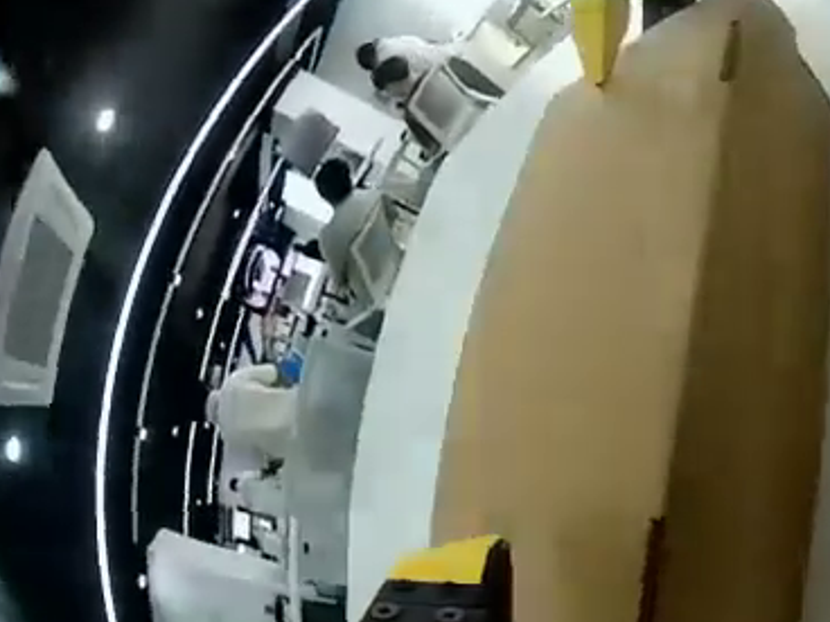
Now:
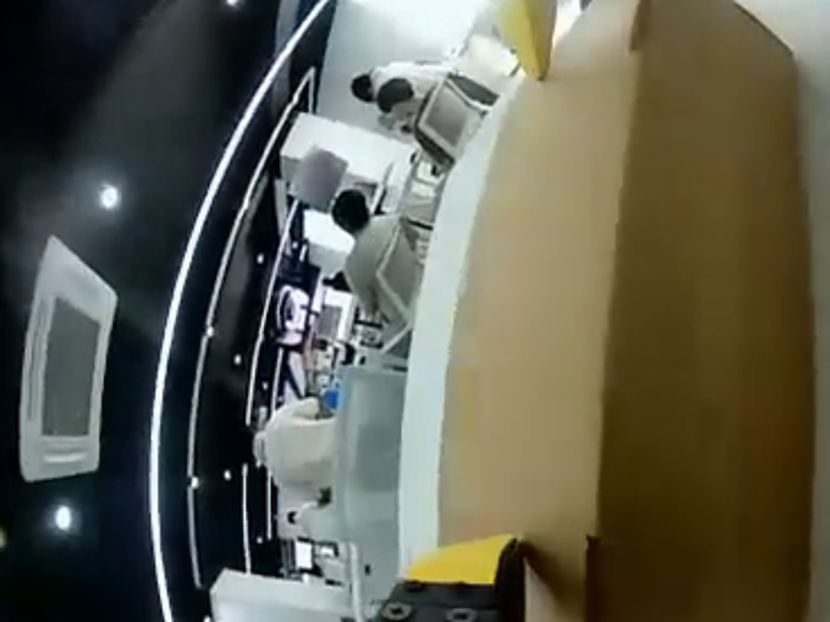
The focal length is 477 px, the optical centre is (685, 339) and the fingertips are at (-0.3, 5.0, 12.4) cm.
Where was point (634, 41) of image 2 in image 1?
[725, 73]
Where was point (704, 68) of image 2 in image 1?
[768, 105]
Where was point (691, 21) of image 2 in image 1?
[764, 61]
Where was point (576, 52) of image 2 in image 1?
[643, 68]
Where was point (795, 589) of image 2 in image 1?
[792, 591]
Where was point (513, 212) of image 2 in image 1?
[557, 210]
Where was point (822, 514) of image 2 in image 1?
[820, 523]
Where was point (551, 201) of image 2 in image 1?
[610, 207]
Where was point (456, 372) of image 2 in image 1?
[473, 360]
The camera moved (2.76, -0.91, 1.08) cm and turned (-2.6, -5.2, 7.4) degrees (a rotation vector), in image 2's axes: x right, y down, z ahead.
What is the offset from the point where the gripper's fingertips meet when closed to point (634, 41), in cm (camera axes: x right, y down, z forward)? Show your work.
In image 1: (725, 73)
Lens distortion: large, but it mostly cancels out here
Corrected for the turn = (725, 73) rotated by (2.6, 5.2, -7.4) degrees = (733, 35)
Disparity in x = 733 - 634 = 99 px
Pixels from centre = 733 - 685 = 48 px
Depth = (focal length * move right - pixels from centre * move ahead) / disparity = (477 * 2.76 - 48 * 1.08) / 99 = (1316.52 - 51.84) / 99 = 1264.68 / 99 = 12.8 cm
Right of the camera: about -1.6 cm
Down from the camera: about -9.4 cm
From the fingertips = (right, down, depth) - fingertips = (-1.6, -9.4, 12.8) - (-0.3, 5.0, 12.4) = (-1.3, -14.4, 0.4) cm
Between the fingers? no
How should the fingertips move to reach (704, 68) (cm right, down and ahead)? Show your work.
In image 1: (768, 105)
Lens distortion: large, but it mostly cancels out here
Corrected for the turn = (768, 105) rotated by (2.6, 5.2, -7.4) degrees = (782, 61)
Disparity in x = 782 - 704 = 78 px
Pixels from centre = 782 - 685 = 97 px
Depth = (focal length * move right - pixels from centre * move ahead) / disparity = (477 * 2.76 - 97 * 1.08) / 78 = (1316.52 - 104.76) / 78 = 1211.76 / 78 = 15.5 cm
Right of the camera: about 0.7 cm
Down from the camera: about -9.9 cm
From the fingertips = (right, down, depth) - fingertips = (0.7, -9.9, 15.5) - (-0.3, 5.0, 12.4) = (1.0, -14.9, 3.1) cm
Between the fingers? no
